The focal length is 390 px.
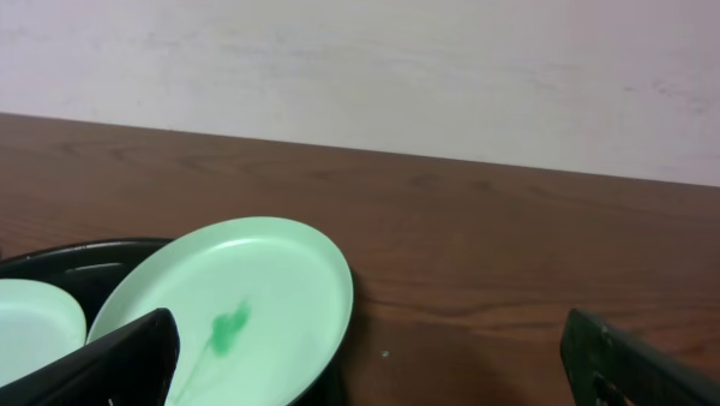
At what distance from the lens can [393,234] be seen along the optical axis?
17.02 inches

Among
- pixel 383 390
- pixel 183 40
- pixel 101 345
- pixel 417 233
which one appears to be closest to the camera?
pixel 101 345

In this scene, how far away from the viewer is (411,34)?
0.533m

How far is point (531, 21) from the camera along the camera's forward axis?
19.75 inches

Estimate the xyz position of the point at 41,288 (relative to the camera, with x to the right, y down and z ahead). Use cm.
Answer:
(-25.2, 6.8, 30.8)

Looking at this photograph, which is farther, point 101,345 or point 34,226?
point 34,226

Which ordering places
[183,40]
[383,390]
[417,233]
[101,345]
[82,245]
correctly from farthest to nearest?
[183,40]
[417,233]
[82,245]
[383,390]
[101,345]

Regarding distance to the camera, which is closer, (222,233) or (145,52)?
(222,233)

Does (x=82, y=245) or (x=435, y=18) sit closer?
(x=82, y=245)

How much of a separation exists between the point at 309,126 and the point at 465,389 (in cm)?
46.5

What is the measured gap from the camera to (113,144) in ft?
2.015

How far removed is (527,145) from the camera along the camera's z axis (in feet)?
1.927

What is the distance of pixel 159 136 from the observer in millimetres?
652

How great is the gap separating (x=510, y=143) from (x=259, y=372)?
1.598 ft

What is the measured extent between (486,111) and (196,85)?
0.455 metres

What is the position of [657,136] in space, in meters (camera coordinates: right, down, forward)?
(0.427, -0.096, 0.549)

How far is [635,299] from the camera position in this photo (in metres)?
0.354

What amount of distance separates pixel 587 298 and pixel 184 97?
62.9cm

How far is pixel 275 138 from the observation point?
648mm

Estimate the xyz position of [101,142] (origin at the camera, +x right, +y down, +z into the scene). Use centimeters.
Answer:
(-41.1, -9.6, 61.7)

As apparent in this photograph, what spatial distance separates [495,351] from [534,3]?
43.4 centimetres

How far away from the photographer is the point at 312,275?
313 mm

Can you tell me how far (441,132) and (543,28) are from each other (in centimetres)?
19.2
